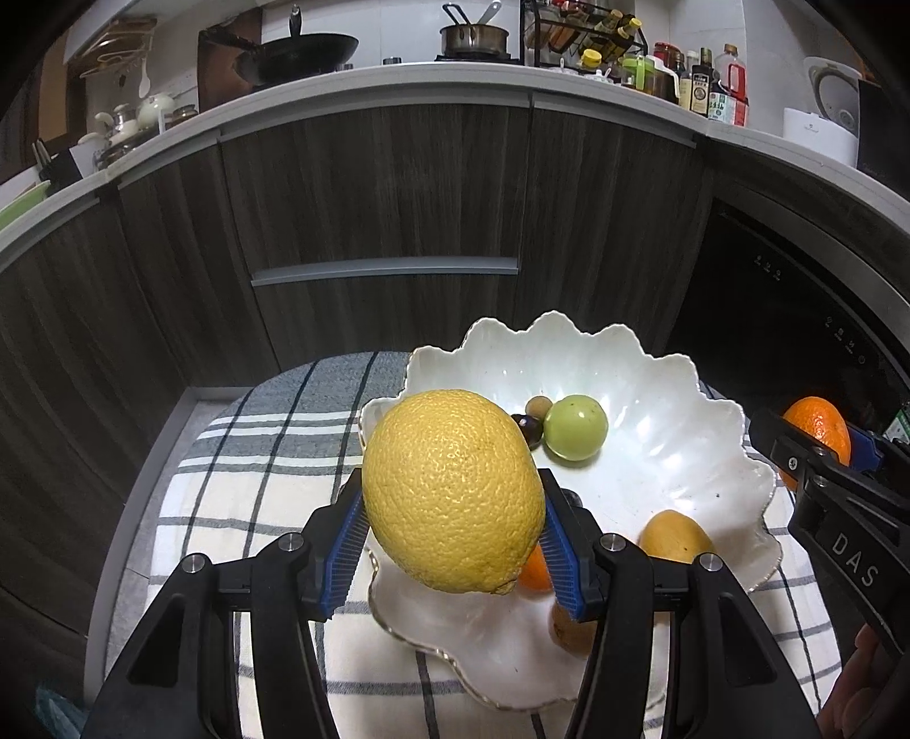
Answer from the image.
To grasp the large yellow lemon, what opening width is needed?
Approximately 4.8 cm.

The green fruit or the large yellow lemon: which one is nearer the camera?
That's the large yellow lemon.

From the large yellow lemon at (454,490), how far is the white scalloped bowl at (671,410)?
Straight line: 24.9 cm.

